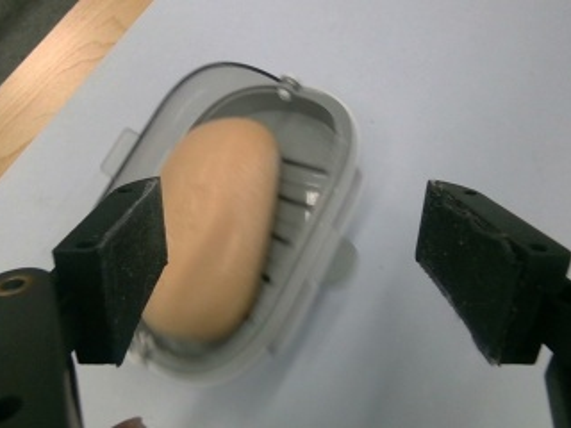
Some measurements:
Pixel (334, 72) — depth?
8.7in.
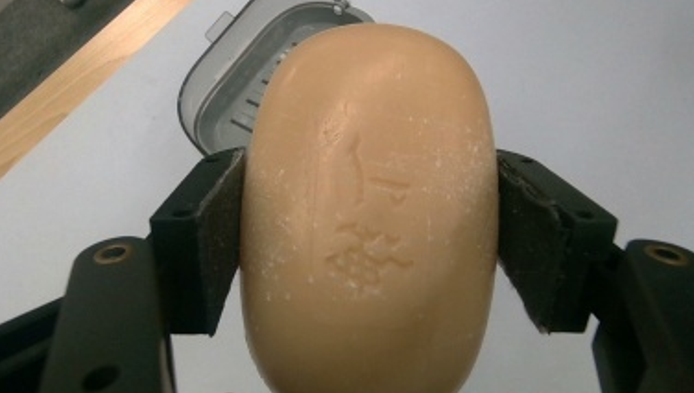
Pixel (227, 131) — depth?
9.3in.
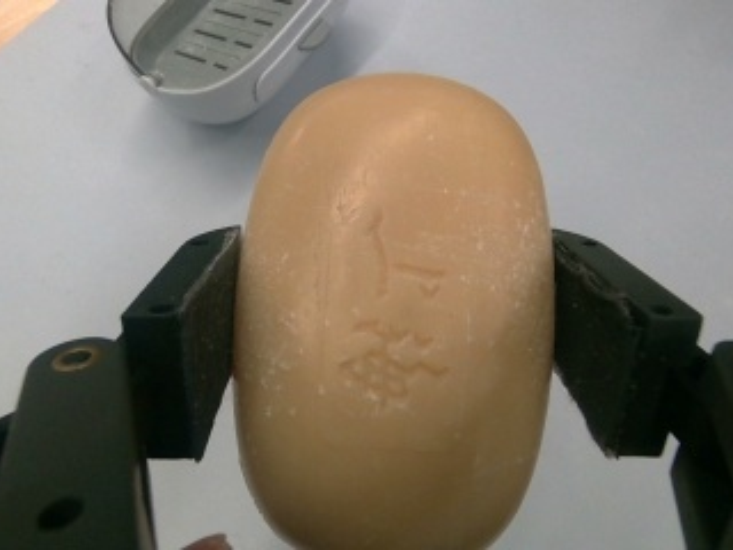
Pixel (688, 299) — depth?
9.2in.
